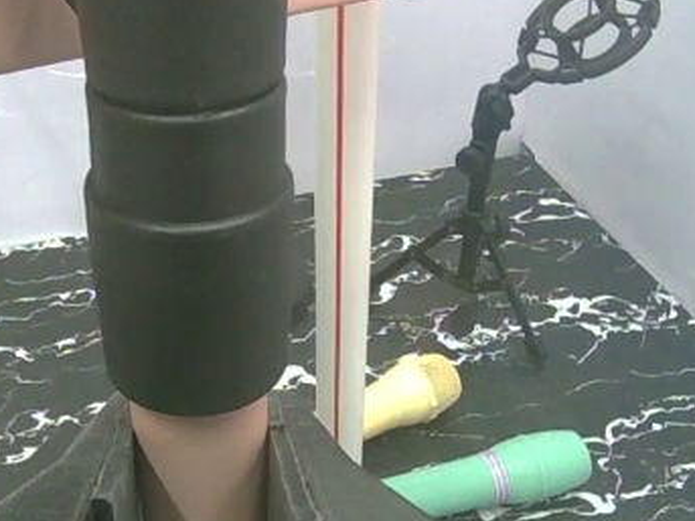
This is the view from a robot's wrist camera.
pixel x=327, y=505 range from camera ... 9.0 centimeters
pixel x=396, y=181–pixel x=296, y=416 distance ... 84.1 centimeters
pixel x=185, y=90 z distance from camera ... 8.2 centimeters
